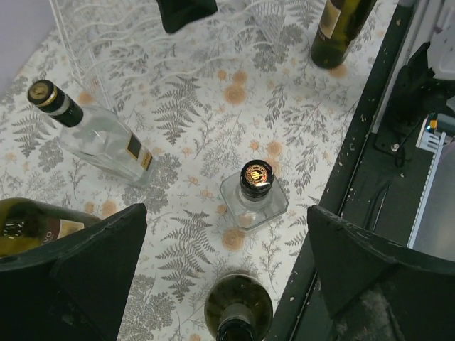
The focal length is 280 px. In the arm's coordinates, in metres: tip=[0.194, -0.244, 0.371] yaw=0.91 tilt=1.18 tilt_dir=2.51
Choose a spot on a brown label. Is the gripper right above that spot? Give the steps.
Brown label: at (59, 229)
Going straight down, the gripper lands at: (236, 247)
Gap right in the picture ≈ -0.232 m
Gap up in the picture ≈ 0.012 m
Picture right, in the arm's axes = (cos(yaw), sin(yaw)) = (cos(0.91), sin(0.91)) = (0.614, 0.790)
Picture up, in the arm's axes = (-sin(yaw), cos(yaw)) = (-0.790, 0.614)
Move = gap right * picture right + gap up * picture up = -0.232 * (0.614, 0.790) + 0.012 * (-0.790, 0.614) = (-0.152, -0.176) m
Target = tip + move = (0.194, -0.244) + (-0.152, -0.176) = (0.042, -0.420) m
Distance to move = sqrt((-0.152)^2 + (-0.176)^2) = 0.233 m
Lined up (within 0.02 m)? 0.233 >= 0.02, so no
